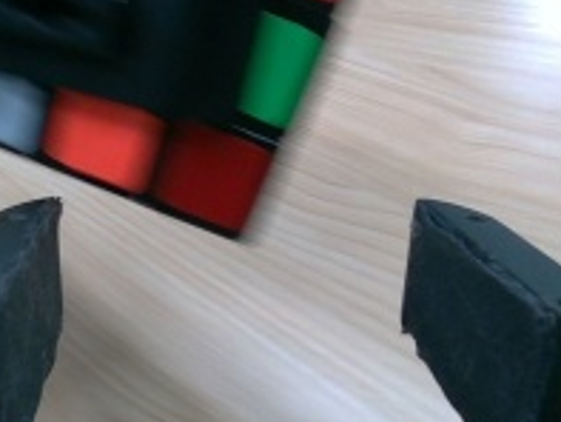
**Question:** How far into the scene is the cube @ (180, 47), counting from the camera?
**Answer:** 6.4 cm.

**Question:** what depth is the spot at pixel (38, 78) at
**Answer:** 6.6 cm.

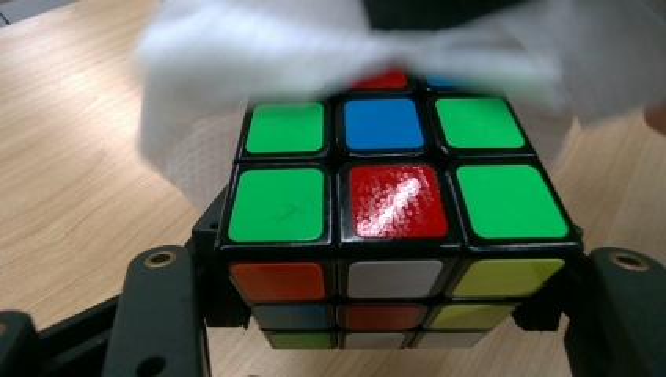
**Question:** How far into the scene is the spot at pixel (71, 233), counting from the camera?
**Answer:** 18.6 cm.

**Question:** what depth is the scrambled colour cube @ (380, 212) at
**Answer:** 6.3 cm.

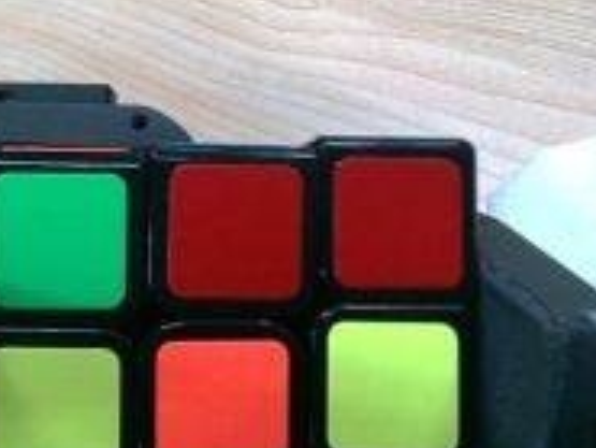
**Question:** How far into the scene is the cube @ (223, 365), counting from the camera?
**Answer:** 8.2 cm.

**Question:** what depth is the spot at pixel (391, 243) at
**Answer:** 8.9 cm.

